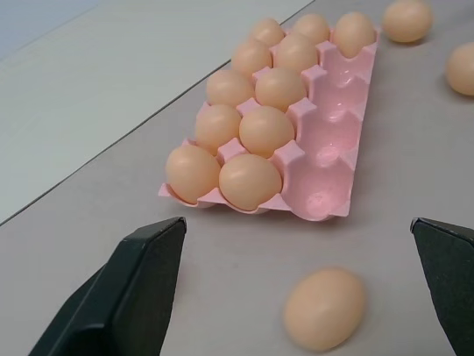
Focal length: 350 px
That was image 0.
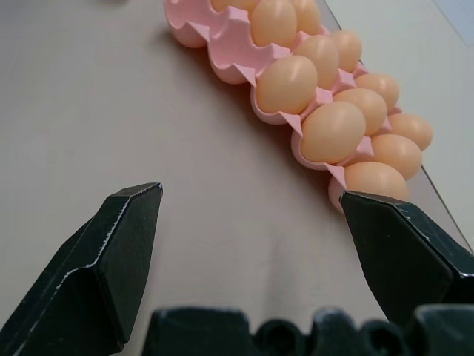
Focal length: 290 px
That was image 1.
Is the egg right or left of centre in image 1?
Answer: right
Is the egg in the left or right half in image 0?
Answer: right
